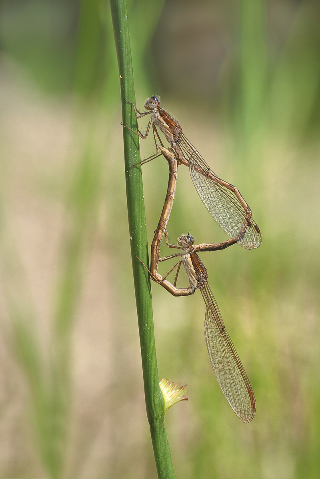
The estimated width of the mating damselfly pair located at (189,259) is 1.6 cm.
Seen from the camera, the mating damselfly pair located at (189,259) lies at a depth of 6.5 cm.
